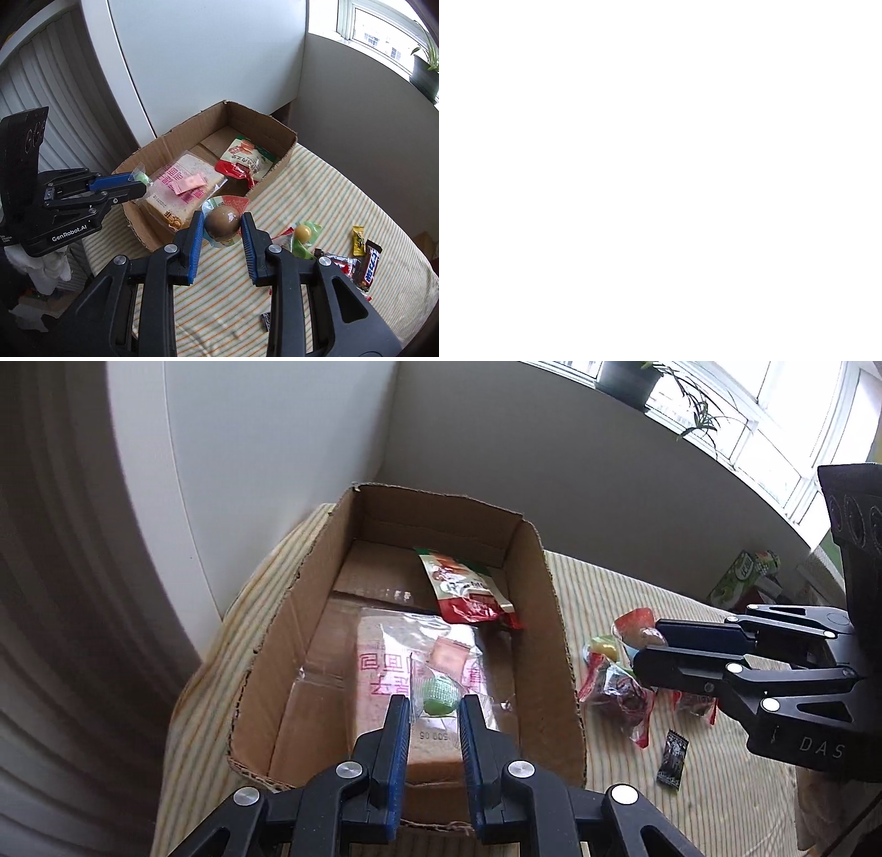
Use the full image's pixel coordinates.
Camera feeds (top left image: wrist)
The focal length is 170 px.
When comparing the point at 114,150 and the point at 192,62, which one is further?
the point at 114,150

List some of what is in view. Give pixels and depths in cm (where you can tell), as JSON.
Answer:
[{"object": "striped bench", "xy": [315, 192], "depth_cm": 24.2}, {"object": "packaged brown egg", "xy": [221, 223], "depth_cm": 10.9}, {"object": "red snack pouch", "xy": [244, 159], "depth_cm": 25.1}, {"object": "cardboard box", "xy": [263, 129], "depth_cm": 28.7}, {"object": "chocolate bar", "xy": [370, 267]}]

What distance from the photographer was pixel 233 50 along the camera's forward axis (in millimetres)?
314

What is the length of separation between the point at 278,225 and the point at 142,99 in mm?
304

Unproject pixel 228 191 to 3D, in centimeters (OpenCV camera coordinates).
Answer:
(1.2, 2.8, 25.4)

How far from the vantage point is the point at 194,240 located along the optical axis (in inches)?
3.39

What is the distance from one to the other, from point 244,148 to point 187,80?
0.181m

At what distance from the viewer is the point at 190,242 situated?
8.3 centimetres

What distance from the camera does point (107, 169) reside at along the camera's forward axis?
1.353 ft

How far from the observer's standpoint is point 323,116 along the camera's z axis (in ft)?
1.953

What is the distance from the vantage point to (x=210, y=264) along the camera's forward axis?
19.6 cm

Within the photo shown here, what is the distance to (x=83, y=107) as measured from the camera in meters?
0.271

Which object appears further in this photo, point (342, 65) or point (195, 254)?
point (342, 65)

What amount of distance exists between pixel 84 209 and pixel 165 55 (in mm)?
269

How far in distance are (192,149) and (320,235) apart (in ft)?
0.874

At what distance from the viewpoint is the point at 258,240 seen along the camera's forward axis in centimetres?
8.5

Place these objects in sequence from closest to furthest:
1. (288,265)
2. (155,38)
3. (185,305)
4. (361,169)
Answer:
(288,265)
(185,305)
(155,38)
(361,169)

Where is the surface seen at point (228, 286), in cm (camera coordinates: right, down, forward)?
(1.0, 14.2, 17.7)
